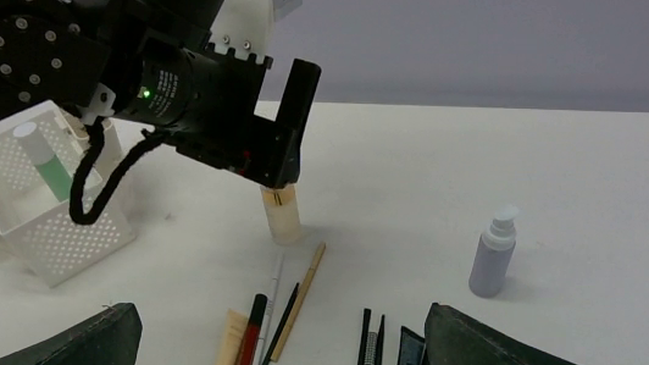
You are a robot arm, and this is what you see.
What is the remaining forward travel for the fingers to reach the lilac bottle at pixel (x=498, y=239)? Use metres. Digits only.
0.200
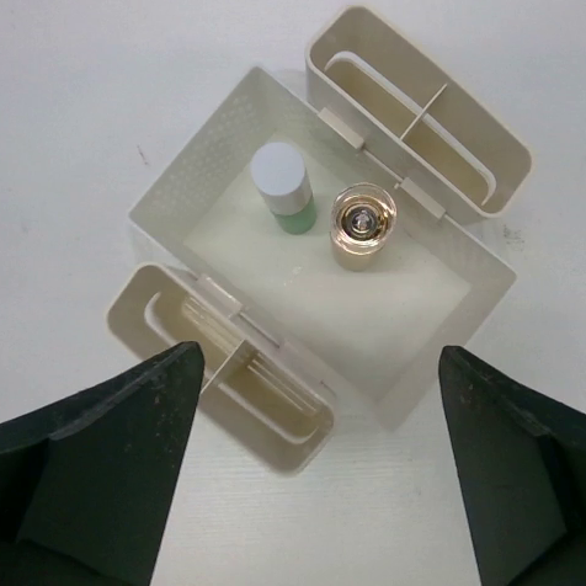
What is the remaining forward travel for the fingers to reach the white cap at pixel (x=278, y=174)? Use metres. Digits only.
0.130
